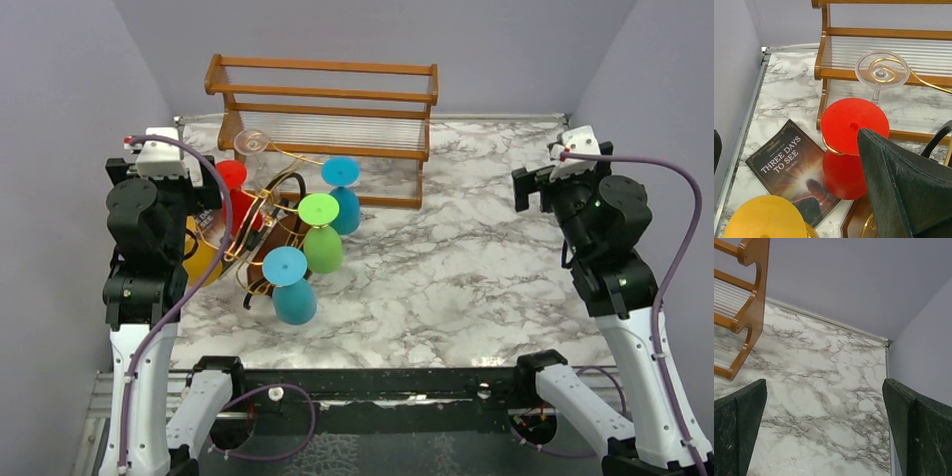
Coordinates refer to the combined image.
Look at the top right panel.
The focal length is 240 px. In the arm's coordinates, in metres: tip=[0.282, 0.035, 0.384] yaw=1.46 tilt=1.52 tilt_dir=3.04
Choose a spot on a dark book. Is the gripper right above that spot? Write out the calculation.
Dark book: pixel (795, 170)
Where the gripper would land: (822, 230)
Error right in the picture ≈ -0.051 m
Error up in the picture ≈ 0.116 m
Picture right, in the arm's axes = (cos(yaw), sin(yaw)) = (cos(1.46), sin(1.46)) = (0.111, 0.994)
Picture up, in the arm's axes = (-sin(yaw), cos(yaw)) = (-0.994, 0.111)
Move = error right · picture right + error up · picture up = -0.051 · (0.111, 0.994) + 0.116 · (-0.994, 0.111) = (-0.121, -0.038) m
Goal = tip + move = (0.282, 0.035) + (-0.121, -0.038) = (0.161, -0.003) m
Length of the move = √((-0.121)² + (-0.038)²) = 0.127 m
Lined up (within 0.02 m)? 0.127 ≥ 0.02, so no
